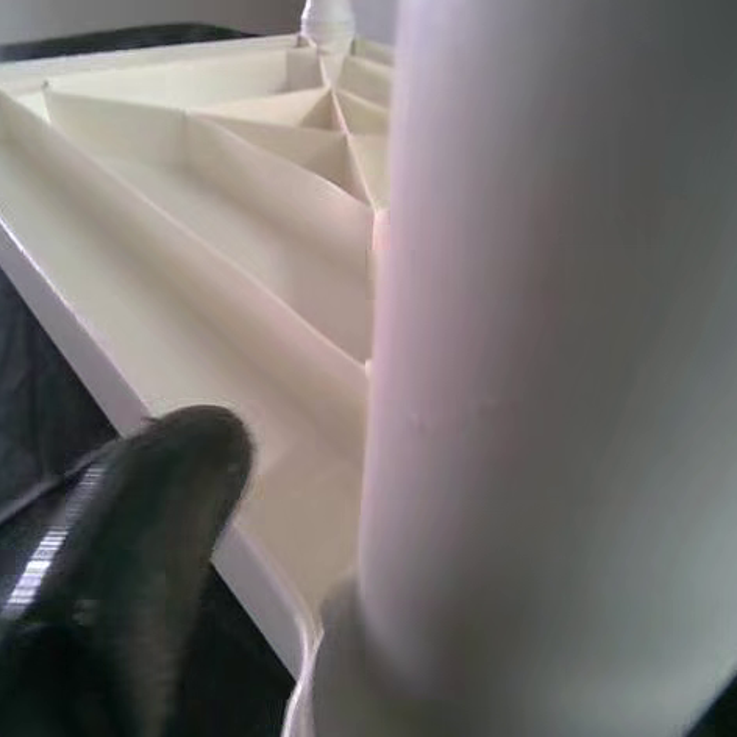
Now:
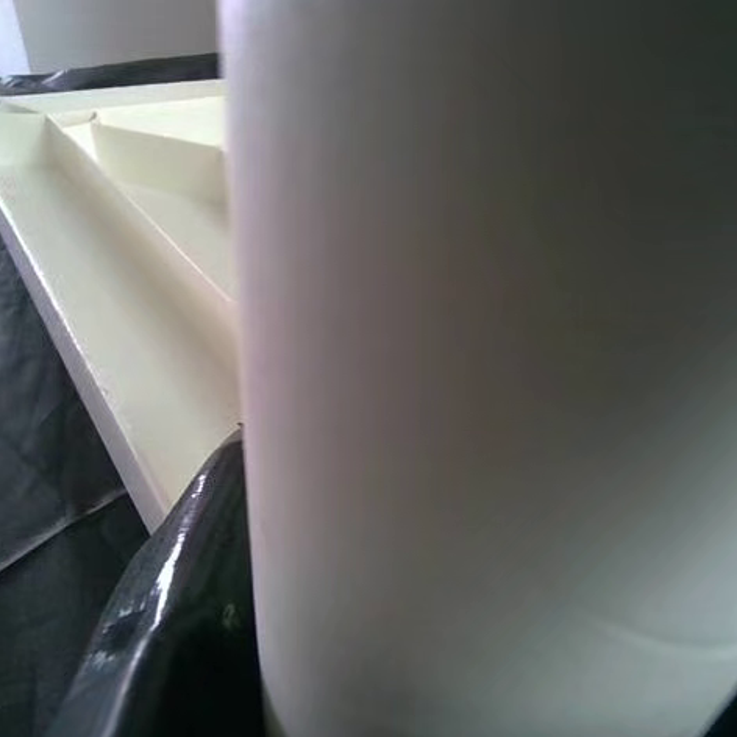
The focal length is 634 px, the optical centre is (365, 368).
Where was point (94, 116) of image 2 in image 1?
[46, 84]
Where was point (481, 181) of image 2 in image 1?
out of view
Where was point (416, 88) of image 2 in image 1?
out of view
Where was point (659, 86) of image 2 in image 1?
out of view
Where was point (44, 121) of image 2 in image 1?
out of view
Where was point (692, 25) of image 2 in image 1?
out of view
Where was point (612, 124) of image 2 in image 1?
out of view
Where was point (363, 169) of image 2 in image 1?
out of view
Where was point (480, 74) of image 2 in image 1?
out of view
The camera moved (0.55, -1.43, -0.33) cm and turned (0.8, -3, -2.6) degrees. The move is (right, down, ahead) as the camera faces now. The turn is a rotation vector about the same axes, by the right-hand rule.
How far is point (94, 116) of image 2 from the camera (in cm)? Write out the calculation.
Same point in image 1: (46, 84)
Lens distortion: small
Without the rotation = (46, 84) rotated by (-0.8, 3, 2.6) degrees = (101, 88)
Parallax in y = 88 - 116 = -28 px
Pixels from centre = 88 - 368 = -280 px
Depth = (focal length * move down - pixels from centre * move ahead) / parallax = (634 * (-1.43) - (-280) * (-0.33)) / (-28) = (-906.62 - 92.4) / (-28) = -999.02 / (-28) = 35.7 cm
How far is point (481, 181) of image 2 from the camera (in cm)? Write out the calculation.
Same point in image 1: out of view, so can't triangulate
Depth ≈ 4.5 cm
